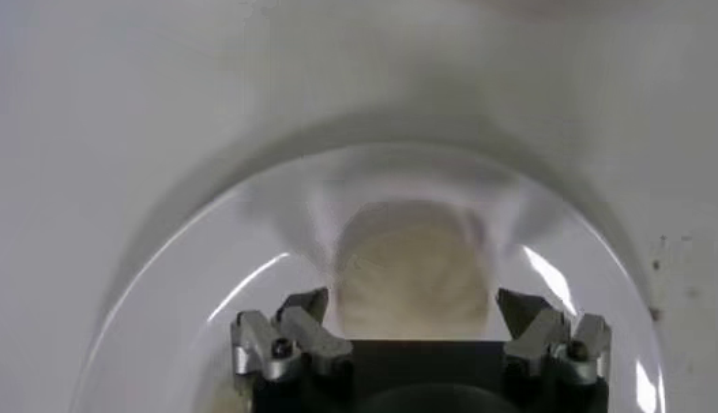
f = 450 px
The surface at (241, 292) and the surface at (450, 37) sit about 18 cm from each other.
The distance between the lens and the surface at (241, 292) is 24 cm.
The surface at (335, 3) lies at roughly 24 cm from the camera.
